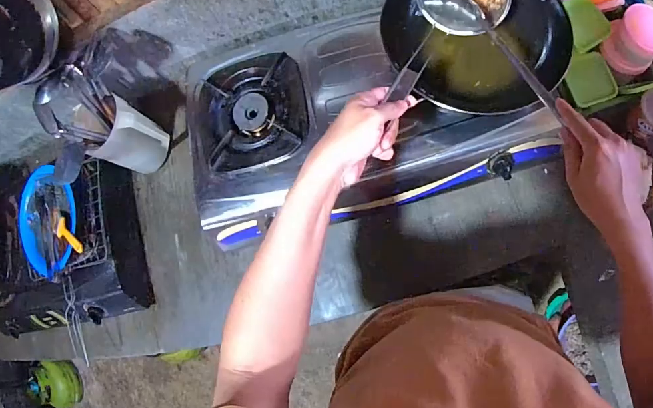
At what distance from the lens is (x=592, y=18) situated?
63.8 centimetres

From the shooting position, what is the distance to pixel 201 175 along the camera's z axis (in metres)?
0.768

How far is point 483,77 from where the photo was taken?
2.125 feet

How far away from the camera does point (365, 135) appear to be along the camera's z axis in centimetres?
41.0

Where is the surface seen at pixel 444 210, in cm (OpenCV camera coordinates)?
(22.5, 1.5, 76.9)

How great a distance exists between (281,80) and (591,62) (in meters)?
0.625

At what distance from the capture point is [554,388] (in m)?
0.292

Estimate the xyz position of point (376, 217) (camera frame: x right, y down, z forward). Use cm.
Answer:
(9.7, 2.6, 79.5)

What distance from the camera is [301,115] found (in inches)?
29.17

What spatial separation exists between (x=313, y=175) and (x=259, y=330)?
16.2 cm

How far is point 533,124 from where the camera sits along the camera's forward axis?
0.649 meters

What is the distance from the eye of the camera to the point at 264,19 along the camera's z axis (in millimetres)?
797

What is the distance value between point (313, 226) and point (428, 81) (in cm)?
40.9

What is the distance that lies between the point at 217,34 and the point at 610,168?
775 mm

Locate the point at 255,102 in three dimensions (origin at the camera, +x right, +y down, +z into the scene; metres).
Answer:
(-0.141, -0.186, 0.760)

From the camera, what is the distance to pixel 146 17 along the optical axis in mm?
704
